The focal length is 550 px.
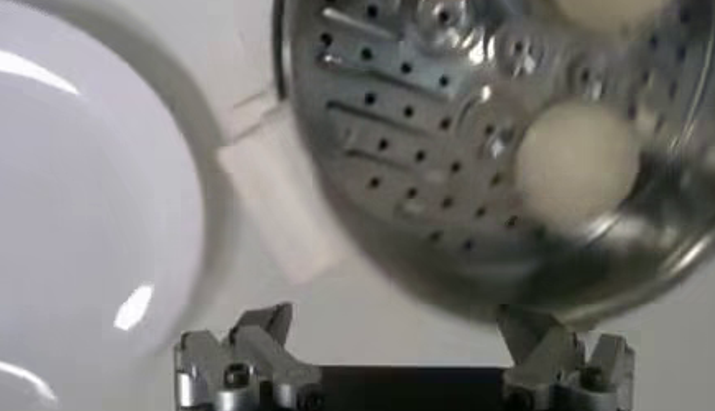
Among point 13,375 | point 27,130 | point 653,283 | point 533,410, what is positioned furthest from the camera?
point 13,375

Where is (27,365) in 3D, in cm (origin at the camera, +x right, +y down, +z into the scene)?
(-27.2, 13.2, 45.6)

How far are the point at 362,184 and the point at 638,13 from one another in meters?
0.185

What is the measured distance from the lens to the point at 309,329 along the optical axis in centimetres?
50.3

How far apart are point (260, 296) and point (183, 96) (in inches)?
7.18

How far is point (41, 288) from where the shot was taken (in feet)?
1.451

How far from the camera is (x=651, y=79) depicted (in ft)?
1.137

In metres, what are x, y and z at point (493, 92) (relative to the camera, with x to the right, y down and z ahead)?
(0.084, -0.069, 0.331)

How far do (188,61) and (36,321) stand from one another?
9.61 inches

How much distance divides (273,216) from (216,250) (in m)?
0.204

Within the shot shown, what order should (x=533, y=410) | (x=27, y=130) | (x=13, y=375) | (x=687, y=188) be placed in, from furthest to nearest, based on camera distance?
(x=13, y=375)
(x=27, y=130)
(x=687, y=188)
(x=533, y=410)

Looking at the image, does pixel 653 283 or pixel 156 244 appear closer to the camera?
pixel 653 283

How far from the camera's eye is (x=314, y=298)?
49.6 centimetres

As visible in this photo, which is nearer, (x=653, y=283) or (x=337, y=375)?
(x=337, y=375)

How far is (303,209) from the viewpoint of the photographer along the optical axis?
0.923 ft

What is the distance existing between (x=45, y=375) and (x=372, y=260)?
1.143 ft

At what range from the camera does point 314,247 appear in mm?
284

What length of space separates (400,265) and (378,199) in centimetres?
6.8

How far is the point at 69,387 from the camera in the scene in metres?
0.466

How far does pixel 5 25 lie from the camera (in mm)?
373

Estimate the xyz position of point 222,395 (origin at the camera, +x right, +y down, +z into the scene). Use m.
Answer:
(-0.035, 0.049, 0.144)

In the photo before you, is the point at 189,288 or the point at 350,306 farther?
the point at 350,306

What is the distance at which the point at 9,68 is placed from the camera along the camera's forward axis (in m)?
0.389
